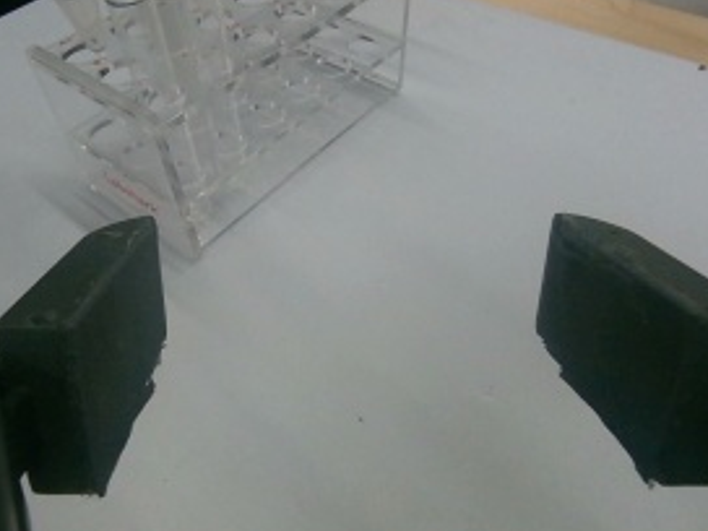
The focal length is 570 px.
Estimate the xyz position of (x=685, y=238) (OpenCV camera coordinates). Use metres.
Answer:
(0.139, -0.012, 0.248)

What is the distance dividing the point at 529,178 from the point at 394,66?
0.359 feet

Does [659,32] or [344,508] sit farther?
[659,32]

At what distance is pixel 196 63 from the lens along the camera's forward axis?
0.21 meters

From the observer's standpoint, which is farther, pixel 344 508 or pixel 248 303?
pixel 248 303

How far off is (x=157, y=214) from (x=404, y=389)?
12.3 centimetres

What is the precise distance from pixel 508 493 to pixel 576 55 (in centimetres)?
26.0

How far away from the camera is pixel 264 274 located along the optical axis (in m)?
0.23

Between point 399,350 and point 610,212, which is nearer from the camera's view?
point 399,350

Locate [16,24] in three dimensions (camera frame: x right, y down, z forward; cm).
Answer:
(-23.2, -16.6, 36.8)

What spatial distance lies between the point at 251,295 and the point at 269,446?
0.207ft

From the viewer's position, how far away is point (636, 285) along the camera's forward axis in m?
0.08

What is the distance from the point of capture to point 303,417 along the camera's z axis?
0.20 metres

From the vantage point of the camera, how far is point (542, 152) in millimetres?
283

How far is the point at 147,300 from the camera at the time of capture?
88 mm

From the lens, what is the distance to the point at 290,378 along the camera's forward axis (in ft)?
0.67

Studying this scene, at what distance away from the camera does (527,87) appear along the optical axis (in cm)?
31.7

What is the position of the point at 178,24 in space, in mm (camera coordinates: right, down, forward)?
(-63, -86, 196)

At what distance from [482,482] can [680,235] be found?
143mm

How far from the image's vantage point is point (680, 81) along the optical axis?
1.045ft

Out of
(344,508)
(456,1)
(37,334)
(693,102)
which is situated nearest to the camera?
(37,334)

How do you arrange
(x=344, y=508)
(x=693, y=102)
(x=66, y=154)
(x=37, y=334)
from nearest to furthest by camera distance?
1. (x=37, y=334)
2. (x=344, y=508)
3. (x=66, y=154)
4. (x=693, y=102)

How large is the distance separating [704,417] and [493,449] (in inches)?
4.73
